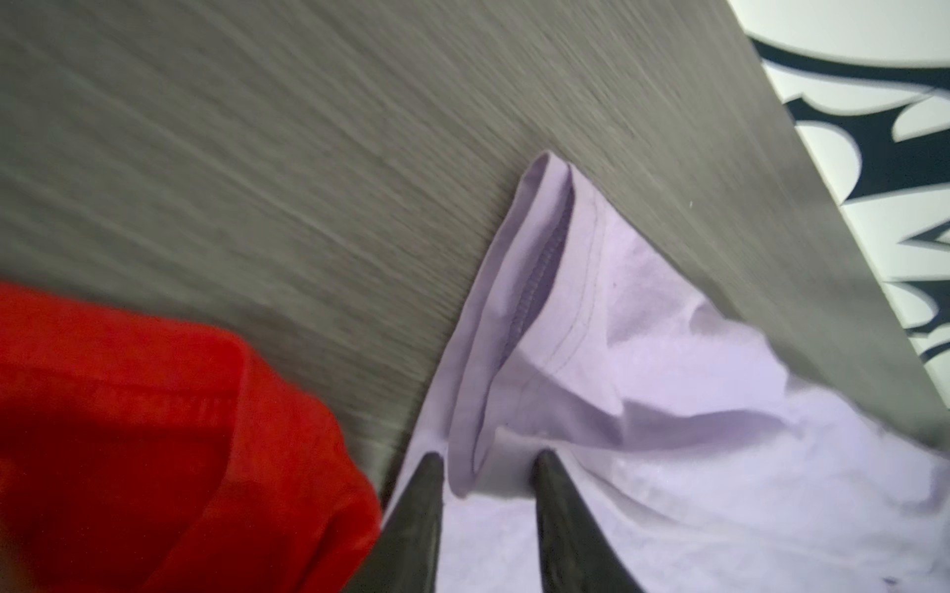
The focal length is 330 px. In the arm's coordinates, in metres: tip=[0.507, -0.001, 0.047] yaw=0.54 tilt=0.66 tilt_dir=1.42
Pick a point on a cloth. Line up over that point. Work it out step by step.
Cloth: at (743, 487)
Spot straight below the gripper: (484, 475)
Offset right in the picture ~ 0.158 m
Offset up in the picture ~ -0.048 m
Picture right, in the arm's axes = (cos(yaw), sin(yaw)) = (cos(0.54), sin(0.54)) = (0.858, 0.514)
Picture up, in the arm's axes = (-sin(yaw), cos(yaw)) = (-0.514, 0.858)
Move = offset right * picture right + offset up * picture up = 0.158 * (0.858, 0.514) + (-0.048) * (-0.514, 0.858) = (0.160, 0.040) m
New position = tip + move = (0.507, -0.001) + (0.160, 0.040) = (0.667, 0.039) m
Length of the move = sqrt(0.160**2 + 0.040**2) = 0.165 m
Lined up before moving (within 0.02 m)? 0.165 >= 0.02, so no
